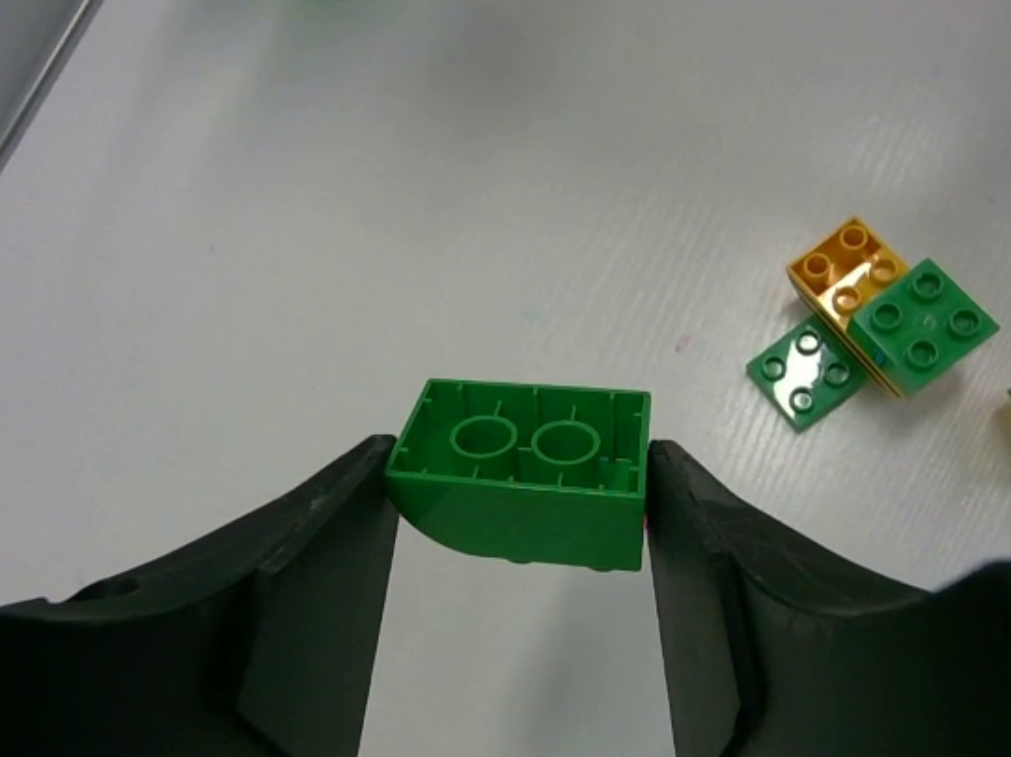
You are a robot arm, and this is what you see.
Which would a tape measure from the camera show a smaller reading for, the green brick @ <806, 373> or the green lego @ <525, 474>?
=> The green lego.
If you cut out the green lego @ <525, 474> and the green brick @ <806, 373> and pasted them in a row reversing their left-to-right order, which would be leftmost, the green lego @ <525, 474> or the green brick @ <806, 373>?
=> The green brick.
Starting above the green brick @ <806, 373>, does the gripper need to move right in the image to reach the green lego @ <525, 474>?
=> No.
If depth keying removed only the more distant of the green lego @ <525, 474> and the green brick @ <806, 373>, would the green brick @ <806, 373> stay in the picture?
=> No.
